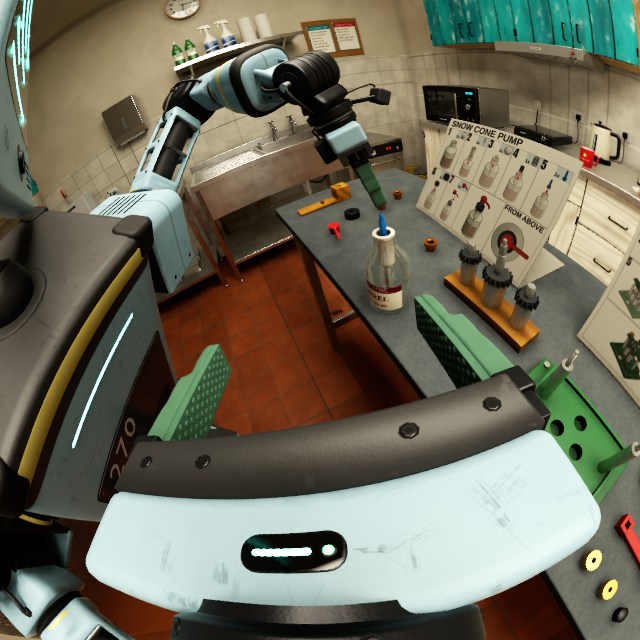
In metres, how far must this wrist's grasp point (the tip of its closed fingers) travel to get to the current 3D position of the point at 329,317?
1.21

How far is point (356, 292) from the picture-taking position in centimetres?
57.2

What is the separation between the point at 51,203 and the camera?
1505 mm

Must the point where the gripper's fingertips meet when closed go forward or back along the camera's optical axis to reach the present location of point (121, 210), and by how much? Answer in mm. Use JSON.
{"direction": "forward", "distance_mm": 167}

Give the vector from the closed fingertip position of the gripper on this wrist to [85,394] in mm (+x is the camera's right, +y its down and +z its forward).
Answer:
(-227, 63, 44)

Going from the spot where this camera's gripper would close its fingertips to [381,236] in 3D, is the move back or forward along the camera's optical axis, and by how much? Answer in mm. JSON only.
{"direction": "forward", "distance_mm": 277}

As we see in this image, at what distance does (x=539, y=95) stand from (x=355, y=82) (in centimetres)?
164.9

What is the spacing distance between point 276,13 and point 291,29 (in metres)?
0.21

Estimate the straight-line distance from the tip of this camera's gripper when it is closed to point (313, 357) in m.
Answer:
1.43

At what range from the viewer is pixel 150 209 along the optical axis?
1.065ft

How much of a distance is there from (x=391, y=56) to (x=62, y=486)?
133.22 inches

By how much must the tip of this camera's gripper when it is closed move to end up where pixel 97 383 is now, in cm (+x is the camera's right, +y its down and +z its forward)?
(-22.8, 5.6, 6.5)

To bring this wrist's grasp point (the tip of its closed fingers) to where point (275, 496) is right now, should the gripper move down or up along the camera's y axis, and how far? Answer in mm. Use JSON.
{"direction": "down", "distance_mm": 27}

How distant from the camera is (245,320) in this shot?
1.91 meters

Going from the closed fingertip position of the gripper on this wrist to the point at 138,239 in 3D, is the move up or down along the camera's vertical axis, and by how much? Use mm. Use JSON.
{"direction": "up", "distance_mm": 100}

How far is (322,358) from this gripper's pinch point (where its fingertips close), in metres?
1.41

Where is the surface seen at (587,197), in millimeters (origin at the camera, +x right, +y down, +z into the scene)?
(1309, -599, 814)

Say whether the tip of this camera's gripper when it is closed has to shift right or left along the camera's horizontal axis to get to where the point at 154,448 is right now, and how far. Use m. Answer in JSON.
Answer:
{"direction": "left", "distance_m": 0.048}

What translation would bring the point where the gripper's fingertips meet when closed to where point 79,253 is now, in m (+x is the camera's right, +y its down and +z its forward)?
(-0.255, -0.080, 0.061)

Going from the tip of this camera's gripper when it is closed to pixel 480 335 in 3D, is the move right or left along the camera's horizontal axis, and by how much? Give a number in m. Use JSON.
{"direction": "right", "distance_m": 0.065}
